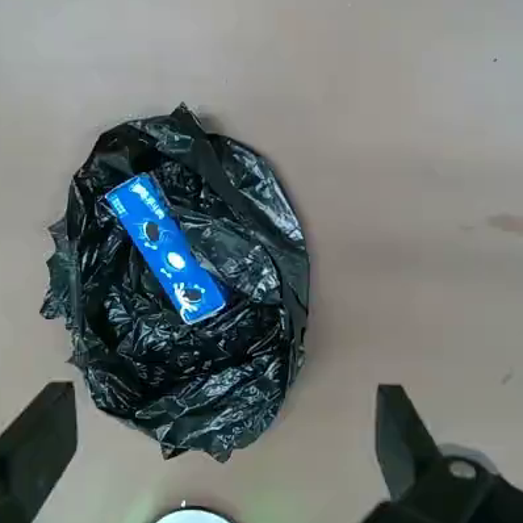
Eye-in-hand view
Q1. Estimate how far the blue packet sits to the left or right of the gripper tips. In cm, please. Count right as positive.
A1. -9.8

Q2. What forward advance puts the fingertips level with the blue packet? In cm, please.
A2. 40.6

